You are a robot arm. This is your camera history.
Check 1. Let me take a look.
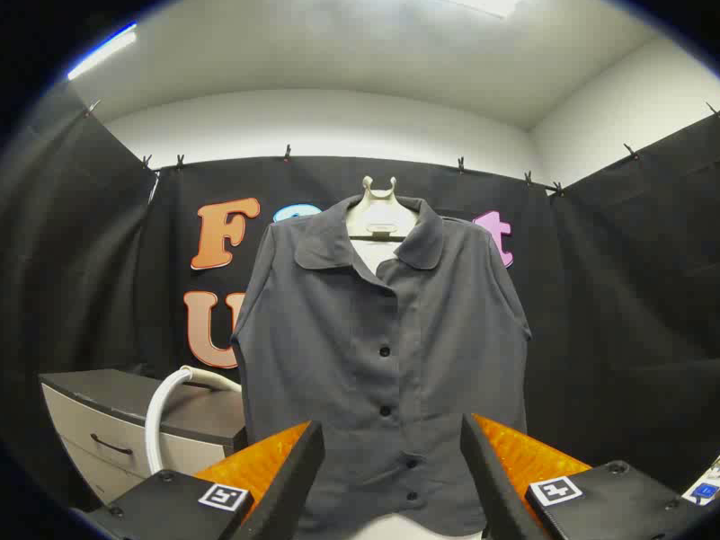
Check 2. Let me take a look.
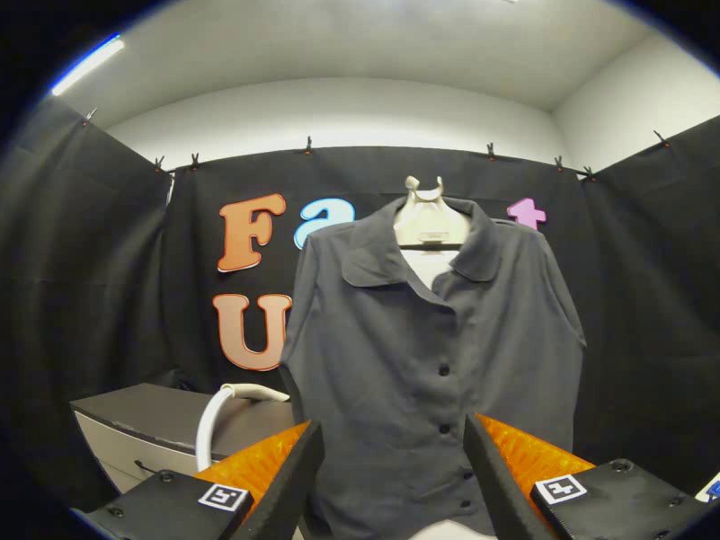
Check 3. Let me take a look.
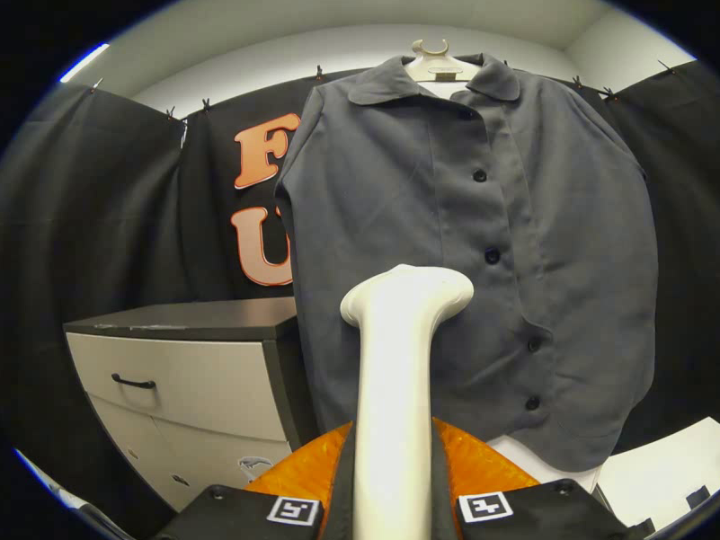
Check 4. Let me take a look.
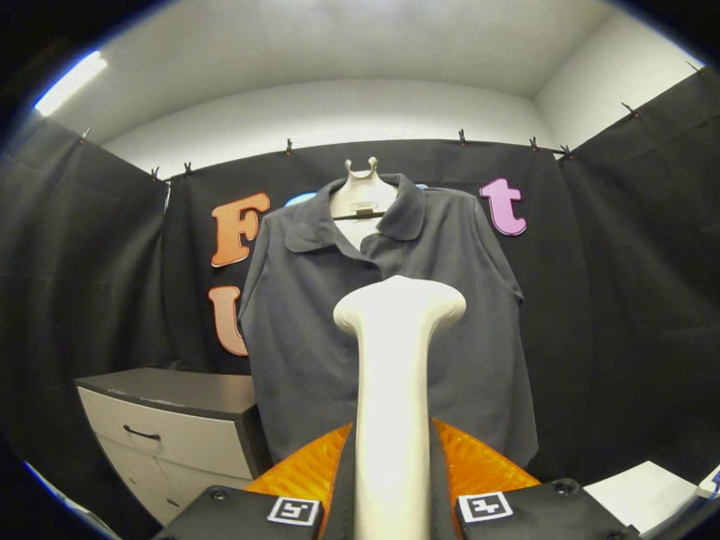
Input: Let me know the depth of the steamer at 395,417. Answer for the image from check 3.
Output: I'd estimate 10.6 cm.
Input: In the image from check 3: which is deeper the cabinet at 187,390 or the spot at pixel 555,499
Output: The cabinet at 187,390, I'd say.
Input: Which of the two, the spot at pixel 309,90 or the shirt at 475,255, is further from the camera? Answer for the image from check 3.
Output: Probably the spot at pixel 309,90.
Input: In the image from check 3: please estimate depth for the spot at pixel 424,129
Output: 29.2 cm from the camera.
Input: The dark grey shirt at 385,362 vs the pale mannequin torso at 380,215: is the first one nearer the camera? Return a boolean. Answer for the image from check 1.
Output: True
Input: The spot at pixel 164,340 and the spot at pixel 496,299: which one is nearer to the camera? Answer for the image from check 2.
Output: The spot at pixel 496,299 is in front.
